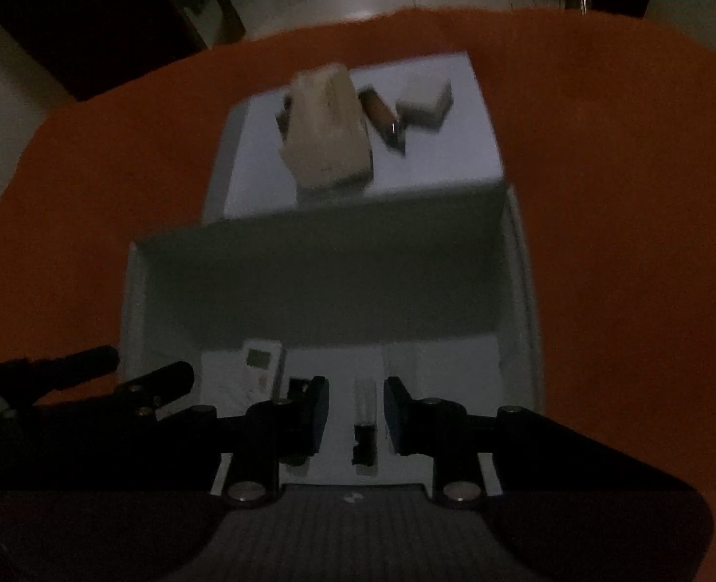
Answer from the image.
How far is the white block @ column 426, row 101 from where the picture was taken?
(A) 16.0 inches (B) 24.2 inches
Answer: A
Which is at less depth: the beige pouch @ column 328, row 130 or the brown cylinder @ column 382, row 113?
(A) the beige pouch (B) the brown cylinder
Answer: A
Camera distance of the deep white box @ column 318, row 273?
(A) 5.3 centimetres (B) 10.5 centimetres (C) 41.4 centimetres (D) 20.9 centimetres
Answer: C
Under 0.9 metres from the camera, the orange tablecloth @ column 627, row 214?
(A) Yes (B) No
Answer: A
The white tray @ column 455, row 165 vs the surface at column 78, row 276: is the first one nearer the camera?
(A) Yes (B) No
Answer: A
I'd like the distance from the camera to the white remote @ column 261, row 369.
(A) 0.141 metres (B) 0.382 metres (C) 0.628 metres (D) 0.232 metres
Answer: B
